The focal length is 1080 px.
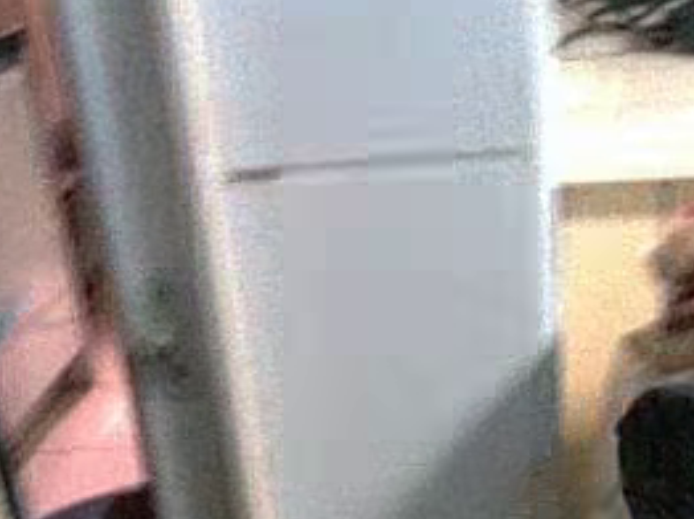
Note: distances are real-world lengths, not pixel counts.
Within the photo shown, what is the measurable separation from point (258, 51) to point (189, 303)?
0.386 feet

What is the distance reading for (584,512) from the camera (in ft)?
1.71

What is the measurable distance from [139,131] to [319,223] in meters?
0.09

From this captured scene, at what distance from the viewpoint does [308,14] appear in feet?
1.47

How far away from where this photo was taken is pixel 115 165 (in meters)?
0.47

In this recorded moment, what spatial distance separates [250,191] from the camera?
477mm

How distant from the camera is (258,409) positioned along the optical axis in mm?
516

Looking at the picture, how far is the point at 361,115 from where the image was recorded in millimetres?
461

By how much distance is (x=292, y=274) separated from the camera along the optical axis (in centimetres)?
49.0

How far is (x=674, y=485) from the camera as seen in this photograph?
0.10m

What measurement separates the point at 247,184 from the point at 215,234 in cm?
2.7

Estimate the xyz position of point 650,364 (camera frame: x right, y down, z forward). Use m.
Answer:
(0.126, 0.045, 0.472)

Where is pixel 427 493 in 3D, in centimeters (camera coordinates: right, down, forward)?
(3.8, 11.4, 52.7)

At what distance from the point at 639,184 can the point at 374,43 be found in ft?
1.11

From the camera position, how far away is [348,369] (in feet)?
1.66

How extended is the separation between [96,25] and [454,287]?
0.19 meters

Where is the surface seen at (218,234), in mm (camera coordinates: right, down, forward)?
(-58, -11, 480)

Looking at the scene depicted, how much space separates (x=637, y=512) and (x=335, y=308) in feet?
1.28
